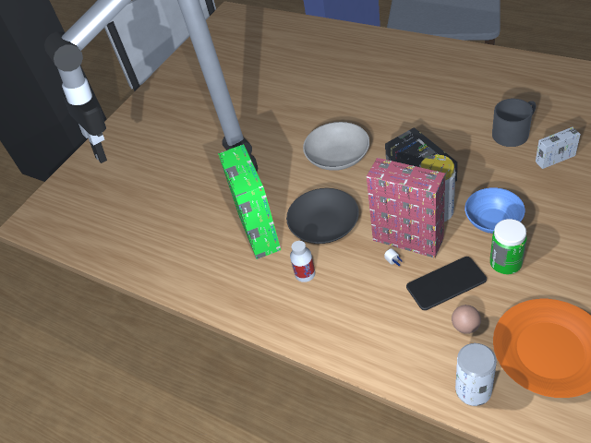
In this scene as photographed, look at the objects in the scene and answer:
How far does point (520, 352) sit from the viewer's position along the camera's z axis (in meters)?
1.257

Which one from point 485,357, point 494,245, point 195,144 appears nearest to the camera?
point 485,357

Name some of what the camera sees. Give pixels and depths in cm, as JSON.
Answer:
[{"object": "bottle", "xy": [302, 262], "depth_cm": 139.7}, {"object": "bowl", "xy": [336, 146], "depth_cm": 171.4}, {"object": "box", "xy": [557, 148], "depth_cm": 152.1}, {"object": "ball", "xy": [465, 318], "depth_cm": 126.7}]

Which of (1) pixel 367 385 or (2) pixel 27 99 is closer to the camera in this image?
(1) pixel 367 385

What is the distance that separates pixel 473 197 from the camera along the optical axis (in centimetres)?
148.5

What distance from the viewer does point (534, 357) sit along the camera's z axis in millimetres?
1246

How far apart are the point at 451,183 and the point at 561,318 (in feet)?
1.165

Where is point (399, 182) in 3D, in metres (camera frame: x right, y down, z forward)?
(0.209, -0.079, 1.312)

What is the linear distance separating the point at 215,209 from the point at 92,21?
566 millimetres

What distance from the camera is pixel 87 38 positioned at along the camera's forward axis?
1.239 m

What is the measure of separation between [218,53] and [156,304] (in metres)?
0.943

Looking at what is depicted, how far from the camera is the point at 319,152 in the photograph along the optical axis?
5.593ft

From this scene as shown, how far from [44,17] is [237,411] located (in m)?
1.546

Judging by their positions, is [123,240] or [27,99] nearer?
[123,240]

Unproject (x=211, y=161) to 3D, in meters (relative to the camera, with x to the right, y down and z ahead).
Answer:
(-0.227, -0.160, 1.756)

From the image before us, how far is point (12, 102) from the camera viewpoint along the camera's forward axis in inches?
103.01

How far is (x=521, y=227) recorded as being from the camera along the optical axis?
4.318ft

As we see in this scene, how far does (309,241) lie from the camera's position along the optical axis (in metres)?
1.476
